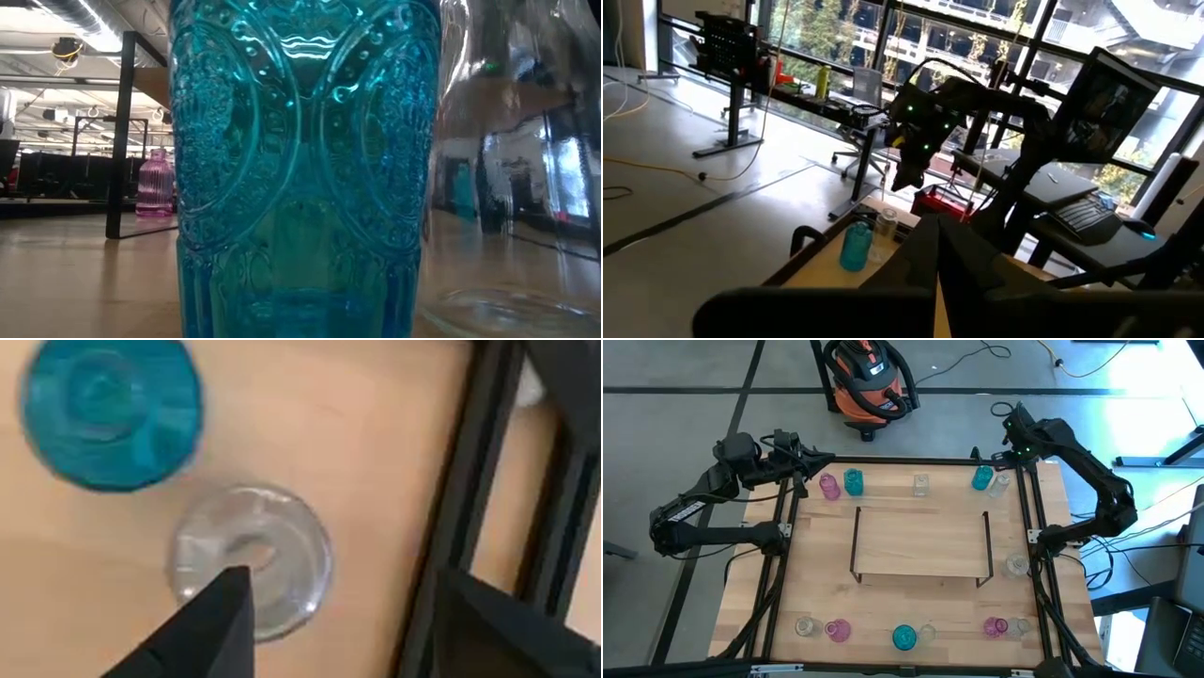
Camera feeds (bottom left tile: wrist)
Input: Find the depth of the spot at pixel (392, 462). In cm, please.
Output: 31.2
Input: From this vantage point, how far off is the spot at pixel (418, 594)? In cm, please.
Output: 31.1
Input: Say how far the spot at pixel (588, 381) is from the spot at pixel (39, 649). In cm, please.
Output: 29.6
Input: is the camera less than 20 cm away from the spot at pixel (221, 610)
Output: yep
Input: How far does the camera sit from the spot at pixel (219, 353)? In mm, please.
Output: 295
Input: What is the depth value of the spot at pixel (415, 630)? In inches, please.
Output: 12.2
